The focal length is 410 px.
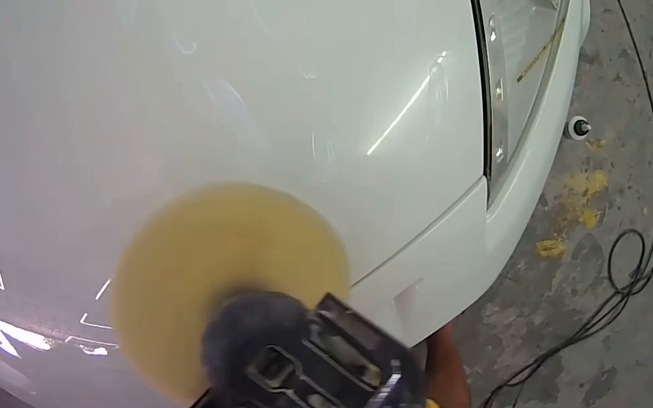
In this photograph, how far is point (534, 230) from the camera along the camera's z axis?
3.416 ft

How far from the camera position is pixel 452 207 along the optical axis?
40.9 centimetres

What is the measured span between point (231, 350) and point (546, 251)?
3.507 feet

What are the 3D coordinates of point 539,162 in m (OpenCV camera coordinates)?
(0.265, -0.046, 0.452)

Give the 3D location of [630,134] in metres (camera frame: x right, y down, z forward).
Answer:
(0.937, -0.184, 0.976)

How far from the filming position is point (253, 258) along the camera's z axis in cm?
33.4

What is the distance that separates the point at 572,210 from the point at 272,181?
39.95 inches

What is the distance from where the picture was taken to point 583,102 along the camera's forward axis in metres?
0.991

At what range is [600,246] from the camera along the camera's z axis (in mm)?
1019

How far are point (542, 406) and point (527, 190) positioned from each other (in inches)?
41.19

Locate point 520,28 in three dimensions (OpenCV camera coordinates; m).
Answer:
(0.230, -0.201, 0.402)

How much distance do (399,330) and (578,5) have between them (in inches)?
19.23

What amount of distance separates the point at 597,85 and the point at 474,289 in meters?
0.890

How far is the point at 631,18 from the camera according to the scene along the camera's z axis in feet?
3.078

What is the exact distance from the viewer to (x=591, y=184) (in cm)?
100.9

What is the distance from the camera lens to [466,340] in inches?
42.72

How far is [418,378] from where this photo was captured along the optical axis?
0.198 m
